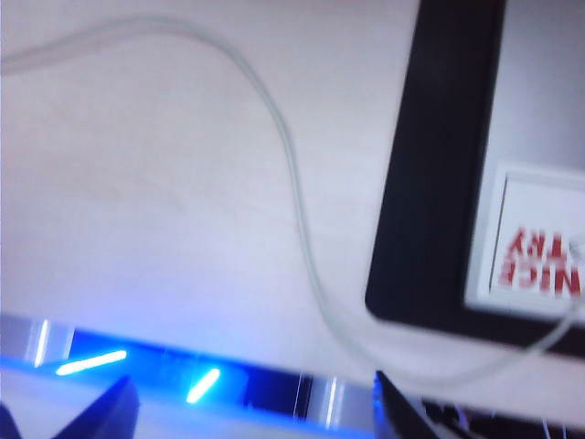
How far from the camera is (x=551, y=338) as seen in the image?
0.901 ft

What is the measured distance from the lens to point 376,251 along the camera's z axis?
11.45 inches

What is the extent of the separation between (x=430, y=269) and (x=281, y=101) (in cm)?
16.1

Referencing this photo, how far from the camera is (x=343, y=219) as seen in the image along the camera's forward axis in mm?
296

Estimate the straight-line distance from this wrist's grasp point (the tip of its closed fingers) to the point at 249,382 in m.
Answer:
0.209

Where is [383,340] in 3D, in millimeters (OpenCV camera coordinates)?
(59, 84, 286)

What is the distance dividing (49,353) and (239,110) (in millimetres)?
222

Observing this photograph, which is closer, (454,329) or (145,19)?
(454,329)

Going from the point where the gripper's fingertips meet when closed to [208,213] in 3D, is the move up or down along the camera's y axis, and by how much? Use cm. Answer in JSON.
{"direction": "up", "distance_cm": 4.0}

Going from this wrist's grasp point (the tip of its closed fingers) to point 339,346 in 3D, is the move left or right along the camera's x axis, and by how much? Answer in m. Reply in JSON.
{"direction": "right", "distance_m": 0.038}

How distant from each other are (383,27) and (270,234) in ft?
0.567

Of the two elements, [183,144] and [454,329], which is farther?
[183,144]

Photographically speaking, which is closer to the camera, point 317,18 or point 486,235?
point 486,235

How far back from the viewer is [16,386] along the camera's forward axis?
0.981ft

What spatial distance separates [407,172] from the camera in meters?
0.294

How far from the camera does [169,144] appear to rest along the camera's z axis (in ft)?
1.011

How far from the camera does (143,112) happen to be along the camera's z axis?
31.2 cm

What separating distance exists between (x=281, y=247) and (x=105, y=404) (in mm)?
216

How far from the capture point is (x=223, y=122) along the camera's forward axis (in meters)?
0.307

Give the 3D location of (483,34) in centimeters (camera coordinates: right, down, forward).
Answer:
(13.2, -13.1, 29.9)

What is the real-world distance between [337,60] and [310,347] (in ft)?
0.680

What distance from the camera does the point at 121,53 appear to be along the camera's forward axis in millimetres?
317

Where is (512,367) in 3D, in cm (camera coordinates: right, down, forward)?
(14.3, 10.0, 27.9)

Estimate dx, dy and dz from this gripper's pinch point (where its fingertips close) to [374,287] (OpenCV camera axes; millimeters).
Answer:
(62, 11, 193)

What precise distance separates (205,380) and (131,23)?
0.270m
